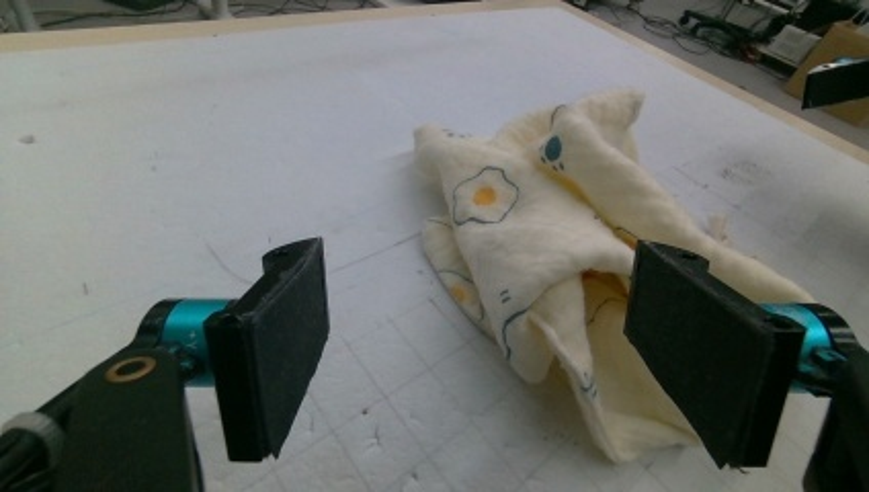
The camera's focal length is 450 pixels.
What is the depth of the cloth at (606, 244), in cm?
16.0
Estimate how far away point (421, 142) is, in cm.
22.8
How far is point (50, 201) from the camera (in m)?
0.18
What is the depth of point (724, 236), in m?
0.26
